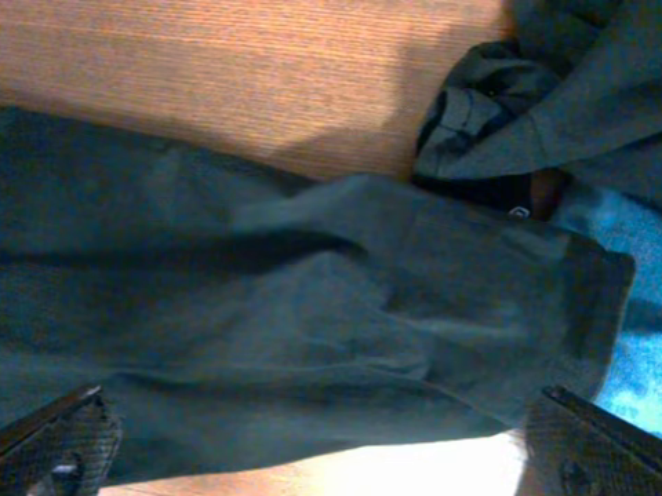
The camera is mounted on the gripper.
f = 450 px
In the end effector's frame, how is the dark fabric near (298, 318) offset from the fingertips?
Left 0.6 in / down 4.1 in / forward 7.5 in
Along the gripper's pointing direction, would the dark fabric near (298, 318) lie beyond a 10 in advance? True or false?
False
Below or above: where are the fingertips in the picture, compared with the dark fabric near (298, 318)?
Below
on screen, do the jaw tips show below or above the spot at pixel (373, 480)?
Above
